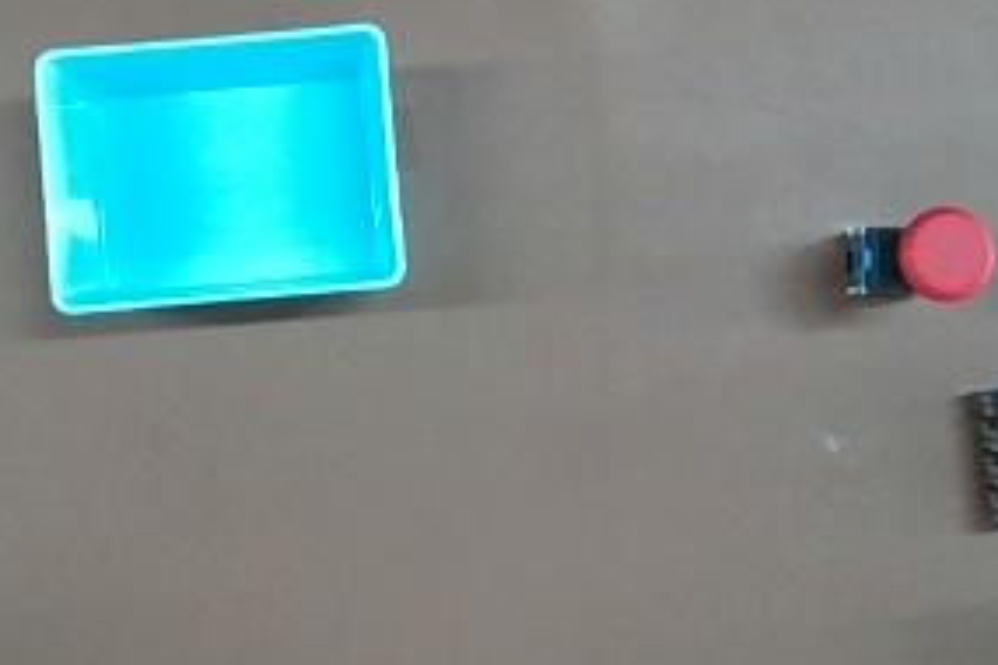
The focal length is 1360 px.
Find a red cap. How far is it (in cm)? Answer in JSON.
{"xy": [943, 257], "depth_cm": 54.4}
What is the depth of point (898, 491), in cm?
61.7
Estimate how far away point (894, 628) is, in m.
0.614
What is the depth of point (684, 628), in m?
0.614
